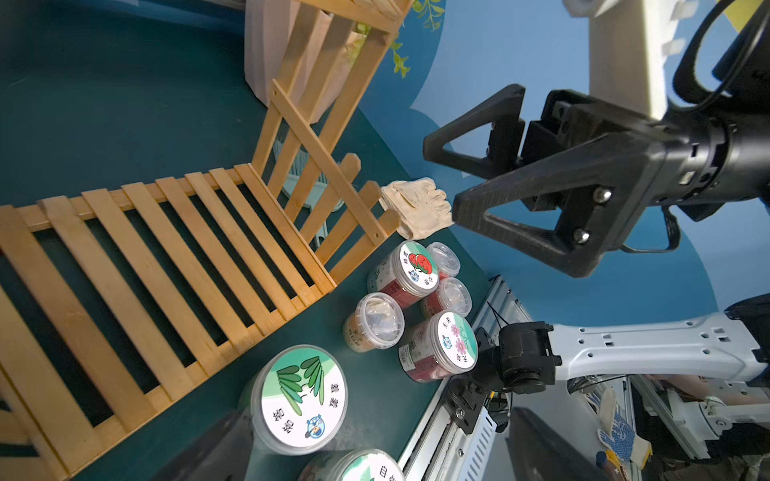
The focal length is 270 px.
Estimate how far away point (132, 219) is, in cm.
28.4
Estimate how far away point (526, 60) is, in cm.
51.0
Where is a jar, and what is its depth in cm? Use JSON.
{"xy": [437, 346], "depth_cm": 36.0}
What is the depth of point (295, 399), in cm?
22.8
